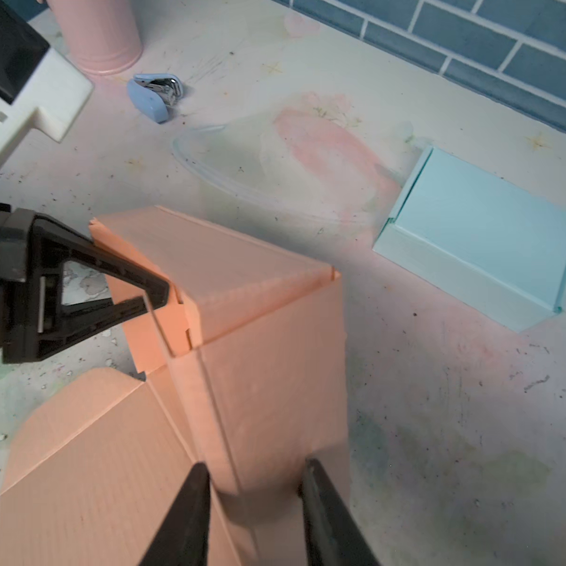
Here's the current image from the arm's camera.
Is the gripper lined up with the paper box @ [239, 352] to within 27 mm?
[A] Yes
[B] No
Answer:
B
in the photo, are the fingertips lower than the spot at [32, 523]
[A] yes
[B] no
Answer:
B
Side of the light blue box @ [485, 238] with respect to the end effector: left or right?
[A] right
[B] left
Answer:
A
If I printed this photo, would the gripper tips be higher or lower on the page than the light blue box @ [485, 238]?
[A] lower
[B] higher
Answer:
A
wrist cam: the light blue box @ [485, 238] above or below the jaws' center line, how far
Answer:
3 mm up
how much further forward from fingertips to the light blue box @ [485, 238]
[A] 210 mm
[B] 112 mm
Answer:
A
